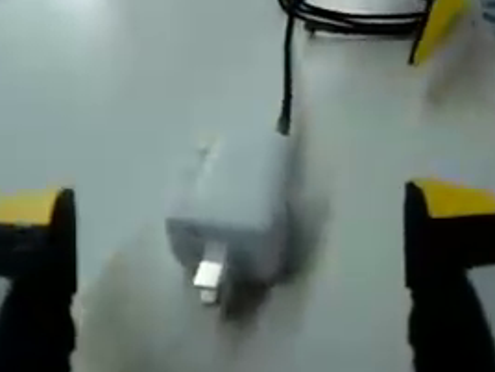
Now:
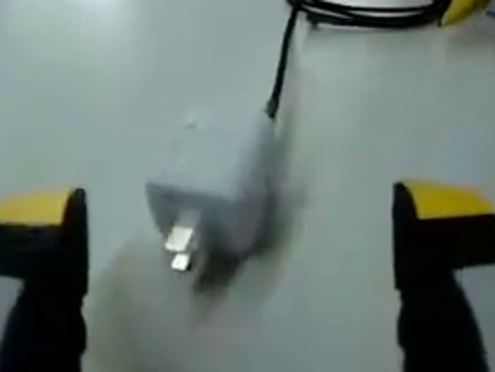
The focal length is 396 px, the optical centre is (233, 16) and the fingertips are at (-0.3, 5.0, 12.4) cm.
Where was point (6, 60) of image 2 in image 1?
out of view
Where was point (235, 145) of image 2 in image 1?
[255, 171]
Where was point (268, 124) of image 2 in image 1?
[283, 144]
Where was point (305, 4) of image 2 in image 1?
[300, 11]
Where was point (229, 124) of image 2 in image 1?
[246, 150]
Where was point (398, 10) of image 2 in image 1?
[396, 16]
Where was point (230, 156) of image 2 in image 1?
[251, 184]
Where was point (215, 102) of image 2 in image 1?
[220, 117]
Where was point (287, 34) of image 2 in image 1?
[286, 43]
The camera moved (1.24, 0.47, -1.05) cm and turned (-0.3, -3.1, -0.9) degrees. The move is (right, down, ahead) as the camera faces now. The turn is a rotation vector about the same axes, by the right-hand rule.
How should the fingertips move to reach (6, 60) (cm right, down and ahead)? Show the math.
Same point in image 1: out of view, so can't triangulate
Estimated depth ≈ 29.2 cm
Right of the camera ≈ -19.1 cm
Down from the camera ≈ 3.7 cm
Offset = (right, down, depth) - fingertips = (-19.1, 3.7, 29.2) - (-0.3, 5.0, 12.4) = (-18.8, -1.3, 16.8) cm
If I closed now, would that point be between the fingertips? no
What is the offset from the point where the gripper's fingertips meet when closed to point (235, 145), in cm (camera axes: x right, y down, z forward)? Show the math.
Same point in image 1: (255, 171)
Lens distortion: small
Without the rotation = (255, 171) rotated by (0.3, 3.1, 0.9) degrees = (274, 170)
Shift in x = 274 - 235 = 39 px
Pixels from centre = 274 - 233 = 41 px
Depth = (focal length × move right - pixels from centre × move ahead) / shift = (396 × 1.24 - 41 × (-1.05)) / 39 = (491.04 - (-43.05)) / 39 = 534.09 / 39 = 13.7 cm
Right of the camera = (x - centre x) × depth / focal length = (235 - 233) × 13.7 / 396 = 0.1 cm
Down from the camera = (y - centre y) × depth / focal length = (145 - 16) × 13.7 / 396 = 4.5 cm
Offset = (right, down, depth) - fingertips = (0.1, 4.5, 13.7) - (-0.3, 5.0, 12.4) = (0.4, -0.5, 1.3) cm
If I closed now, would that point be between the fingertips? maybe
